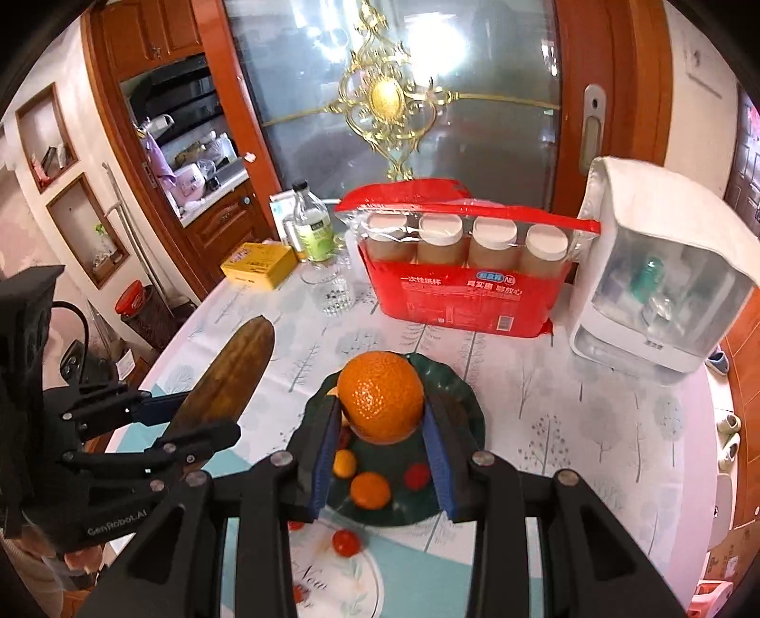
Someone mistakenly called the smaller of these two the bigger one. Which did they call bigger, the orange near (381, 393) or the yellow box near (257, 265)?
=> The orange.
If your backpack had only a little room left, which would be harder to squeeze in: the orange near (381, 393) or the yellow box near (257, 265)?
=> The yellow box.
